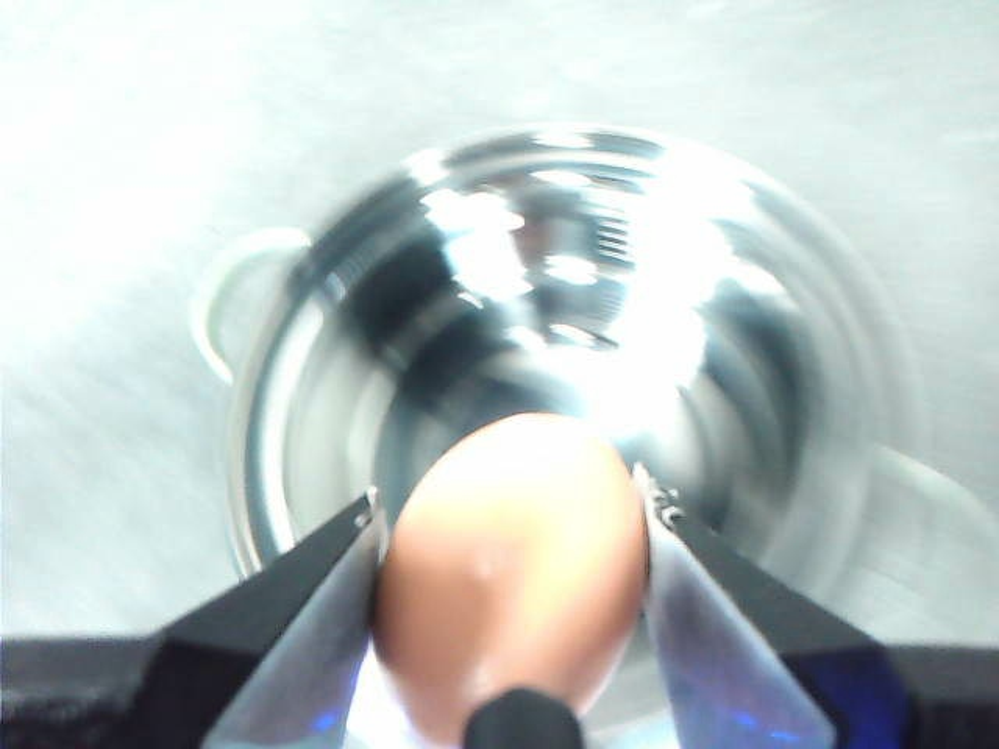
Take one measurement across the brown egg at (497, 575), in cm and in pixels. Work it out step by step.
Real size ≈ 4.7 cm
Opposite edges: (376, 606), (646, 539)
Size in the image = √((646 - 376)² + (606 - 539)²) = 278 px
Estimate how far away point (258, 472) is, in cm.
27.1
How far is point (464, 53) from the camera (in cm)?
47.9
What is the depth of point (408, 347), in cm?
33.3
